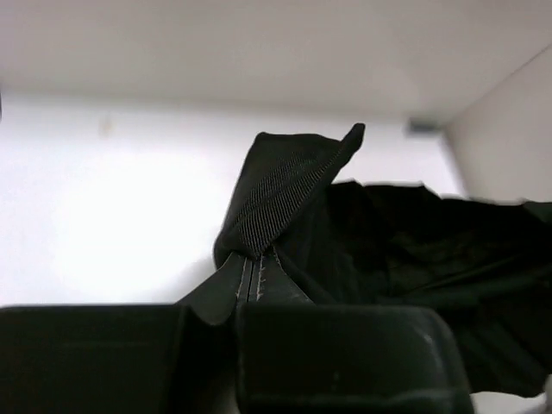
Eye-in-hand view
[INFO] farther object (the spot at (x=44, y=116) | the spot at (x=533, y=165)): spot at (x=533, y=165)
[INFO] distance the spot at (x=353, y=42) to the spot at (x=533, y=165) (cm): 54.8
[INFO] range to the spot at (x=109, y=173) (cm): 57.7
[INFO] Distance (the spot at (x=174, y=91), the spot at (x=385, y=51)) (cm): 39.0
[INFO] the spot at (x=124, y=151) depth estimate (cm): 60.2
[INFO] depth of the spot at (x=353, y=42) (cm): 57.6
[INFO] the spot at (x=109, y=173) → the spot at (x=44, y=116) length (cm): 14.7
